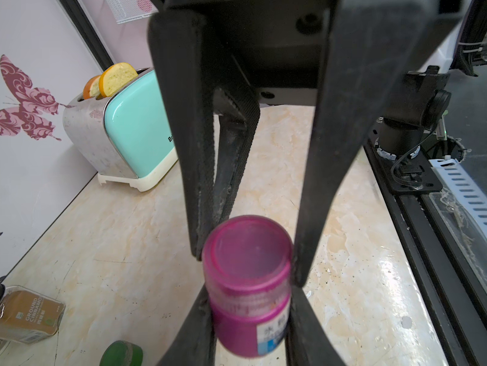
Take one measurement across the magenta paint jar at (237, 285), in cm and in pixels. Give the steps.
True size: about 2.9 cm
Edges: (205, 285), (290, 287)
Size in pixels = sqrt((290 - 205)^2 + (287 - 285)^2) = 85 px
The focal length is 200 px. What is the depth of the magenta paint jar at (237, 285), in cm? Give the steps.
Distance from the camera = focal length * true size / size in pixels = 200 * 2.9 / 85 = 6.8 cm
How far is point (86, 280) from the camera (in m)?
0.35
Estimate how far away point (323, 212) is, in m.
0.06
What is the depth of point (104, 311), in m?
0.31
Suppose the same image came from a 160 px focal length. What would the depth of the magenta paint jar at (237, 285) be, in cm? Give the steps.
Distance from the camera = focal length * true size / size in pixels = 160 * 2.9 / 85 = 5.5 cm
